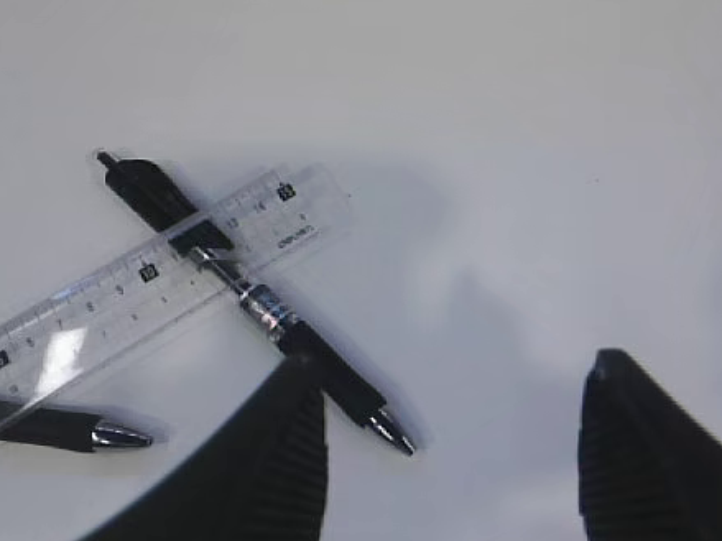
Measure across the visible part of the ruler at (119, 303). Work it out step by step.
Physical span ≈ 2.7 cm
Opposite edges: (100, 270), (142, 342)
Span in pixels = √((142 − 100)² + (342 − 270)²) = 83 px
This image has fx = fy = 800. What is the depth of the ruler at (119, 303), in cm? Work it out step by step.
Depth = focal length × physical span / span in pixels = 800 × 2.7 / 83 = 26.0 cm
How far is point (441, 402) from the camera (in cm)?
25.2
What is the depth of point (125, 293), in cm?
25.5
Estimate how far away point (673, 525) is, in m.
0.079
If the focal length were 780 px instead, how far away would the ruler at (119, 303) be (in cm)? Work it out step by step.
Depth = focal length × physical span / span in pixels = 780 × 2.7 / 83 = 25.4 cm
